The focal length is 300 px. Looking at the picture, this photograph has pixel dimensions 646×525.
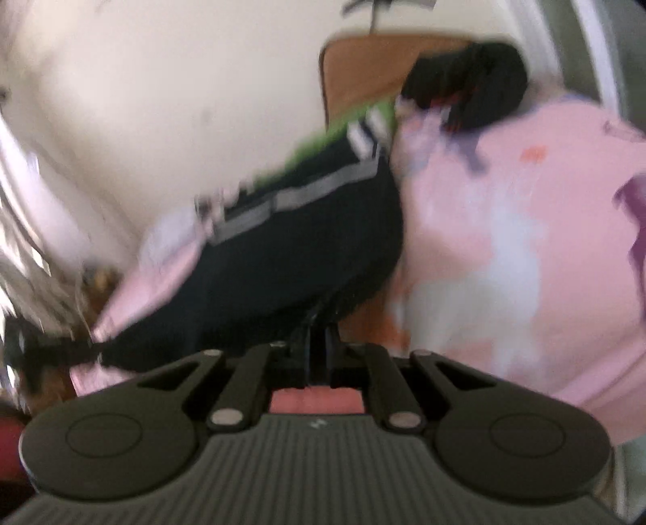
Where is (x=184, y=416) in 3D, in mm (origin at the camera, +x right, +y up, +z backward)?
(-29, -34, -53)

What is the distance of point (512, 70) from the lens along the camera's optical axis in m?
0.23

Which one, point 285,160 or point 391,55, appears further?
point 285,160

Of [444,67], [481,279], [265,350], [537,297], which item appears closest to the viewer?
[265,350]

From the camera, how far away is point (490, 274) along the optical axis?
0.19m

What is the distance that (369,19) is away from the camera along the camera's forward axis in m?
0.46

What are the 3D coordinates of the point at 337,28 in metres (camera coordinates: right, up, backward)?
(0.037, 0.478, -0.482)

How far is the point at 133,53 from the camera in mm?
525

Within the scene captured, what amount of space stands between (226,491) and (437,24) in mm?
703

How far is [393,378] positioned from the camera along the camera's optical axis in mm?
72

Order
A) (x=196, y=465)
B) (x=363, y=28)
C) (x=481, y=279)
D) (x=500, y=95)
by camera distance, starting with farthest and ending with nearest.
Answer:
(x=363, y=28), (x=500, y=95), (x=481, y=279), (x=196, y=465)

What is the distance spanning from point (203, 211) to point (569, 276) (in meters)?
0.75

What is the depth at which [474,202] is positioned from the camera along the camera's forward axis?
242 millimetres

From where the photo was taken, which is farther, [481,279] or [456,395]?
[481,279]

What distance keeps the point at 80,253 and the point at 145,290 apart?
21.89 inches

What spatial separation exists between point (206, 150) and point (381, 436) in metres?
0.81

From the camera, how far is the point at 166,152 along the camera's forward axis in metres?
0.74

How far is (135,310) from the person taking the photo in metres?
0.56

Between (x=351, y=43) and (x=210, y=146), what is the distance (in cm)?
44.4

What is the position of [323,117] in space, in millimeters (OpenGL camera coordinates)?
(8, 325, -633)

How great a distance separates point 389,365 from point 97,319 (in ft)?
3.31

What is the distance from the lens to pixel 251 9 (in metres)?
0.46

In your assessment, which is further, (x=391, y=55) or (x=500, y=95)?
(x=391, y=55)
